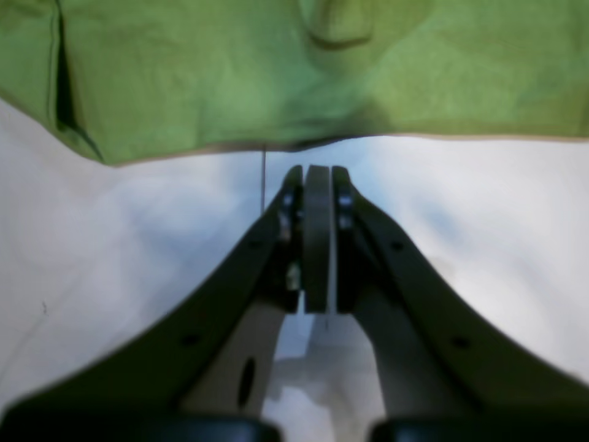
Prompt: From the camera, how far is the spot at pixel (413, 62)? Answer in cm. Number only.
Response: 14.8

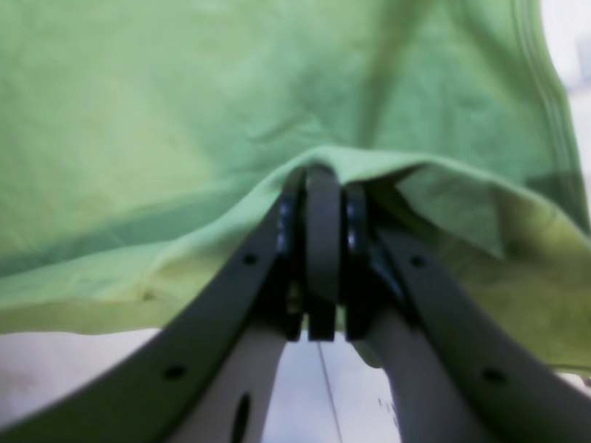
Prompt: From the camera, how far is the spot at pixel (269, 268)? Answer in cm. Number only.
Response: 8.2

